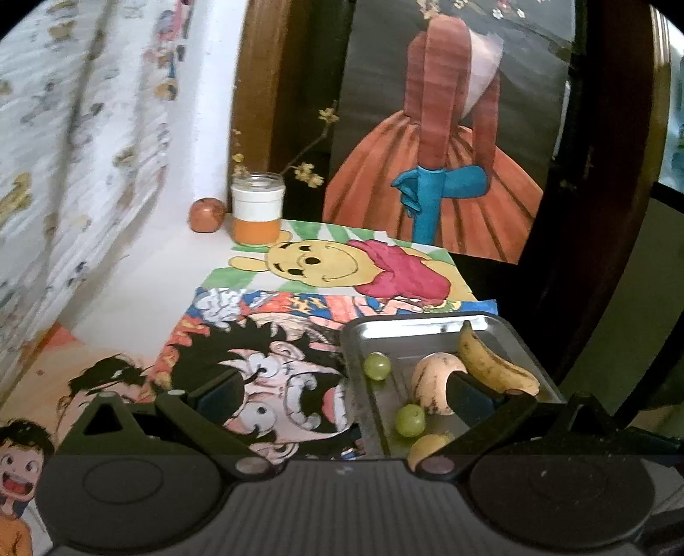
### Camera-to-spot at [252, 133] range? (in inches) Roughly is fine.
19

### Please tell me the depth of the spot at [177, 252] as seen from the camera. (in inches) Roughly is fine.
17

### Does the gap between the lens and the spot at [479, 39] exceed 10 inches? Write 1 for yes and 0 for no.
1

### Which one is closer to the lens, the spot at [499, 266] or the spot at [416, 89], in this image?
spot at [416, 89]

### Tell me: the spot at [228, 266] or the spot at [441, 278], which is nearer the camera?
spot at [228, 266]

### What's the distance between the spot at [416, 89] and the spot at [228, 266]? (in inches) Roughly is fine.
24

